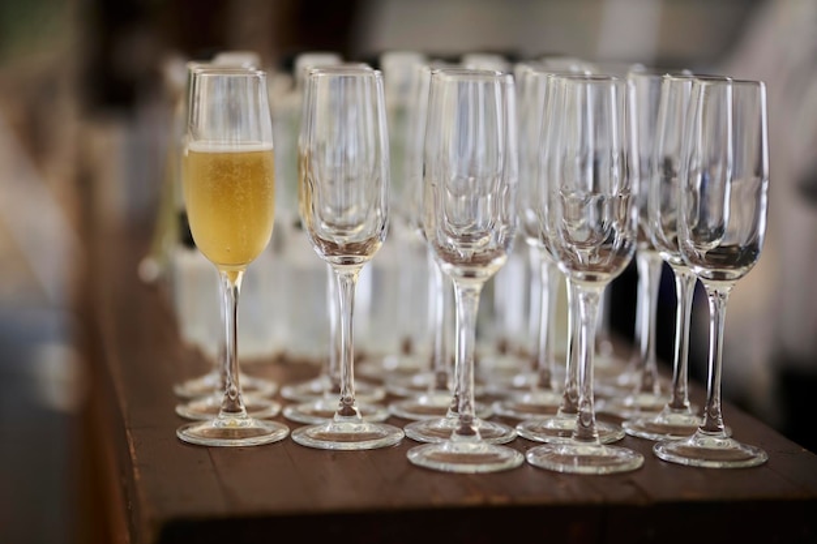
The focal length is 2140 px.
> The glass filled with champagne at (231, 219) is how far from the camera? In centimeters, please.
roughly 121.3 centimeters
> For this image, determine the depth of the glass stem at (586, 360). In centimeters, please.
roughly 116.3 centimeters
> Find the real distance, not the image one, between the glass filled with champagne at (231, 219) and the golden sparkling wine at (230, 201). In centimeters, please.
roughly 1.1 centimeters
